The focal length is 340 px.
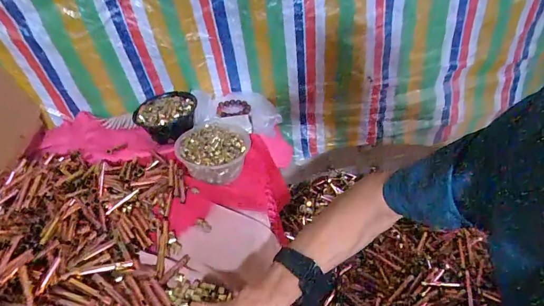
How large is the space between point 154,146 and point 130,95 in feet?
0.652

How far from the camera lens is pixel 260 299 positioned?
41.8cm

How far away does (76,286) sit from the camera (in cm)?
55.1

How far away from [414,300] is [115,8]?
100.2 cm

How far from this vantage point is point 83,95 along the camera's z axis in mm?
951

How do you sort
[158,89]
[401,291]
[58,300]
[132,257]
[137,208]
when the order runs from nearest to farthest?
[58,300] → [132,257] → [137,208] → [401,291] → [158,89]

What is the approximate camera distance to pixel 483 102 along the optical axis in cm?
124.7

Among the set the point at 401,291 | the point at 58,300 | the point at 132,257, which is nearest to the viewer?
the point at 58,300

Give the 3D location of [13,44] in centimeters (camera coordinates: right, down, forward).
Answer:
(-62.2, -26.1, 82.6)

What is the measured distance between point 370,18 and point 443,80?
0.361 meters

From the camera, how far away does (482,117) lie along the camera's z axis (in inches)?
50.73

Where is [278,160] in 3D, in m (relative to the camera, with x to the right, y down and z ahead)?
(0.021, 0.026, 1.174)

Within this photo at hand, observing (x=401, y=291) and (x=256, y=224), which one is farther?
(x=401, y=291)

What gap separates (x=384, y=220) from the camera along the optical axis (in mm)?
442

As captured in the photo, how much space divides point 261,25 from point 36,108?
65.3cm

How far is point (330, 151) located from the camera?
3.924ft

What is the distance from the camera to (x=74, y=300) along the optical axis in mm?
534

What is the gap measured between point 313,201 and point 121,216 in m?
0.645

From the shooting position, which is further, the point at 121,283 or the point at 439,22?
the point at 439,22

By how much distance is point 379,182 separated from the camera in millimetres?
423

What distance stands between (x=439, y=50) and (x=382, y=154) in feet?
1.306

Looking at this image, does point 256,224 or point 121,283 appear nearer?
point 121,283

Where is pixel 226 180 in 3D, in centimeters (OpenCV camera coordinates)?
(-9.8, 6.0, 74.9)
